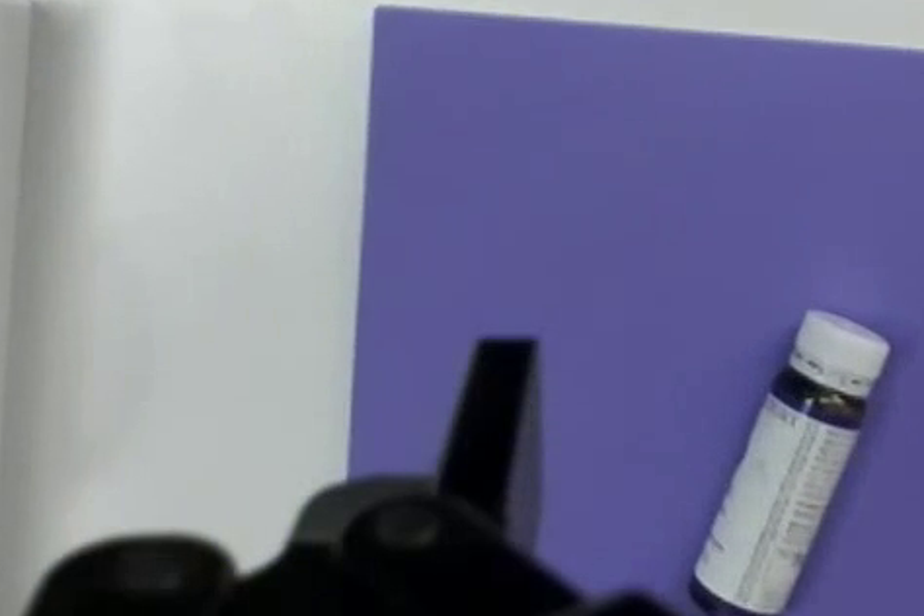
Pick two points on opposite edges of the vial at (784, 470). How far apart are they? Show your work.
Physical span ≈ 2.4 cm
Edge pixels: (743, 454), (833, 491)
Span in the image = √((833 - 743)² + (491 - 454)²) = 97 px
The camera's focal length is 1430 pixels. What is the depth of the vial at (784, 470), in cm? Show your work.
Depth = focal length × physical span / span in the image = 1430 × 2.4 / 97 = 35.4 cm
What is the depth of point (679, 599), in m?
0.370
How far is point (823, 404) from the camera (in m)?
0.344
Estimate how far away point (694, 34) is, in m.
0.350
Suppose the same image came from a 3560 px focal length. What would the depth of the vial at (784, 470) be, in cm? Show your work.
Depth = focal length × physical span / span in the image = 3560 × 2.4 / 97 = 88.1 cm
